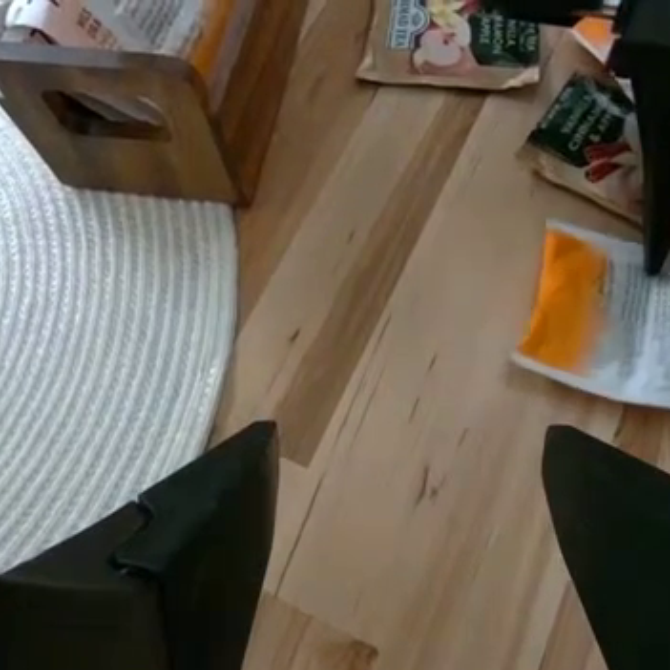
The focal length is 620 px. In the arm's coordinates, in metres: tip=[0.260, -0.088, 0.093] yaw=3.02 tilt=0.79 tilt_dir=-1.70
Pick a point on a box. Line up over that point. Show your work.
Box: at (136, 96)
Going straight down, the gripper lands at: (399, 536)
Gap right in the picture ~ -0.084 m
Gap up in the picture ~ 0.129 m
Picture right, in the arm's axes = (cos(yaw), sin(yaw)) = (cos(3.02), sin(3.02)) = (-0.993, 0.121)
Picture up, in the arm's axes = (-sin(yaw), cos(yaw)) = (-0.121, -0.993)
Move = gap right * picture right + gap up * picture up = -0.084 * (-0.993, 0.121) + 0.129 * (-0.121, -0.993) = (0.068, -0.138) m
Target = tip + move = (0.260, -0.088) + (0.068, -0.138) = (0.328, -0.226) m
Distance to move = sqrt(0.068**2 + (-0.138)**2) = 0.154 m
Lined up before the move (within 0.02 m)? 0.154 >= 0.02, so no
